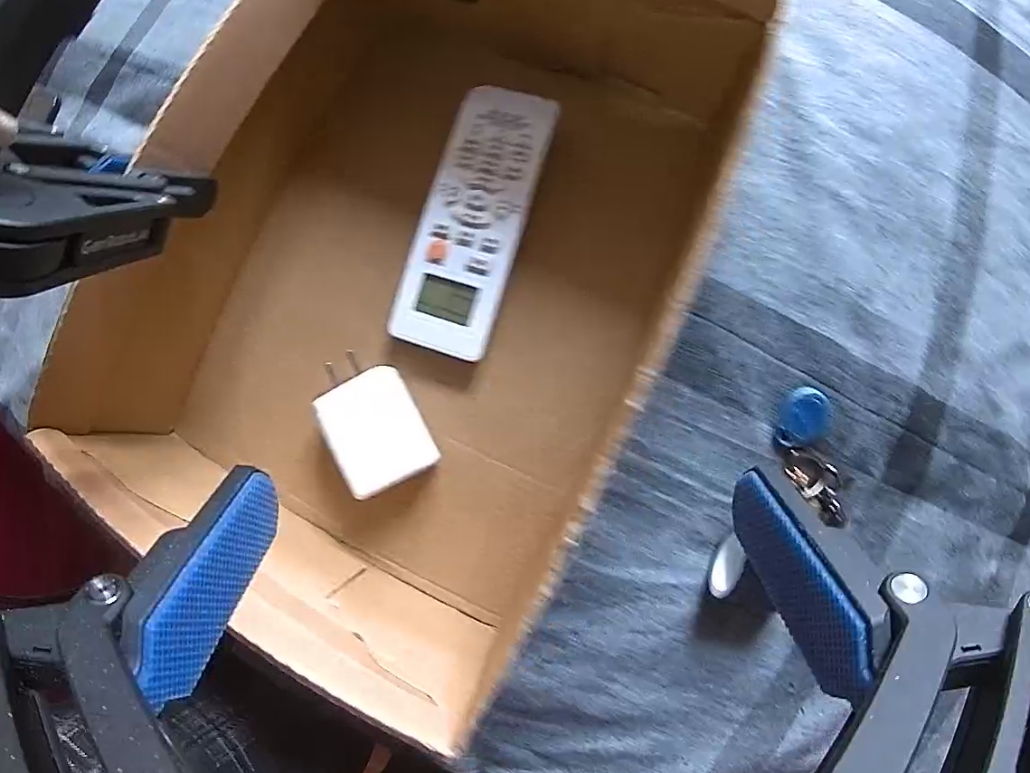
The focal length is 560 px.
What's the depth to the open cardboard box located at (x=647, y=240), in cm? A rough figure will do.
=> About 26 centimeters from the camera.
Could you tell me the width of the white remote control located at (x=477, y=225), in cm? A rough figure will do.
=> About 5 centimeters across.
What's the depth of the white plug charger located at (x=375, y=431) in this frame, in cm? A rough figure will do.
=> It's about 23 centimeters away.
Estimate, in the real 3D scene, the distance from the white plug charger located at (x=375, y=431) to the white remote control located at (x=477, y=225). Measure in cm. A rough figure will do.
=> I get 10 centimeters.
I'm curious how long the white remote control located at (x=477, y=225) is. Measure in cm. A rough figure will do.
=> Probably 13 centimeters.
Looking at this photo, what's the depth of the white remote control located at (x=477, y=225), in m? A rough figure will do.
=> Estimated at 0.26 meters.
